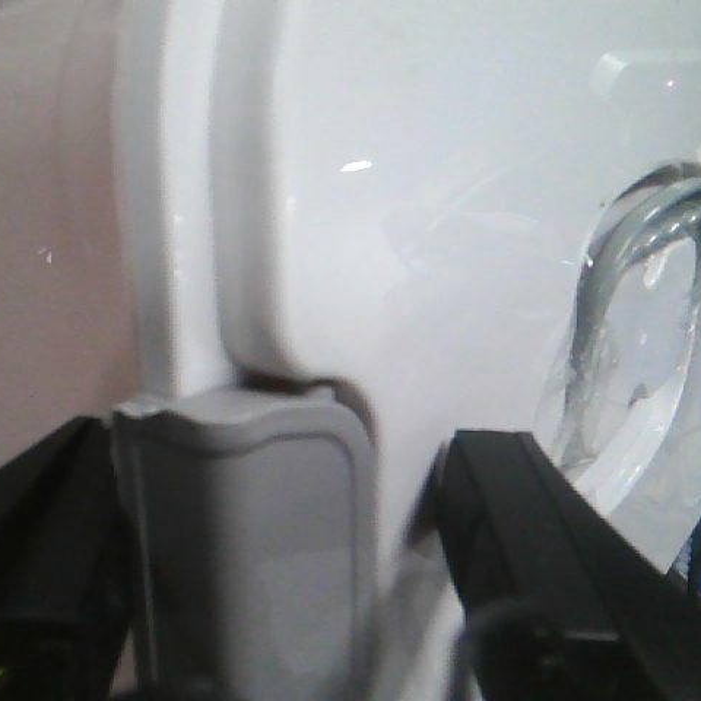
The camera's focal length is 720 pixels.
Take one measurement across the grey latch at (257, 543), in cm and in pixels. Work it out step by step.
Real size: about 3.2 cm
Opposite edges: (139, 546), (376, 542)
Size in the image = sqrt((376 - 139)^2 + (546 - 542)^2) = 237 px
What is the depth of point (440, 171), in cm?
10.6
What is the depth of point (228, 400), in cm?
8.6
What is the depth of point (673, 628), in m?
0.07
